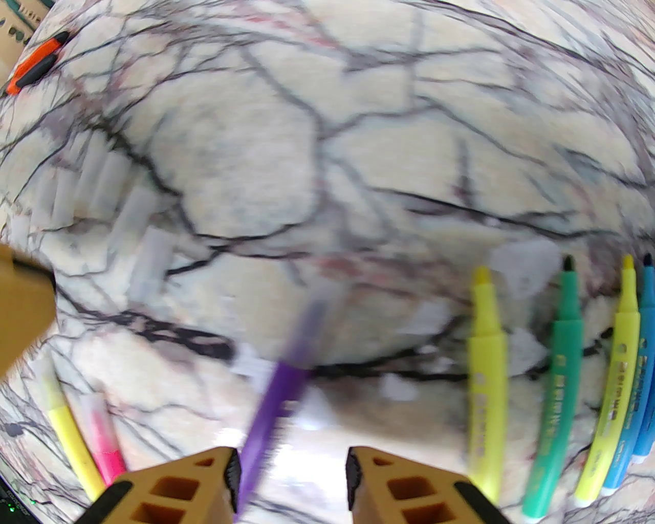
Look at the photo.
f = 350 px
Question: would sliding the gripper to the right take it further from the yellow pen at pixel 487,343? Format: JSON
Answer: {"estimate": false}

Question: With respect to the pink pen at pixel 103,442, does the green pen at pixel 569,326 appear down or up in the frame? Format: JSON
Answer: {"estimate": "up"}

Question: Would a person carrying the purple pen at pixel 285,388 over to the yellow pen at pixel 487,343 have to move it toward the right or the left side of the photo? Format: JSON
Answer: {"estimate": "right"}

Question: Measured from the camera, is the green pen at pixel 569,326 closer or farther than the pink pen at pixel 103,442? Format: JSON
Answer: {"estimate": "closer"}

Question: I need the pink pen at pixel 103,442 lined up with the gripper without moving the gripper. Should I move it left or right, as it appears in the image? Format: JSON
Answer: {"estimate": "right"}

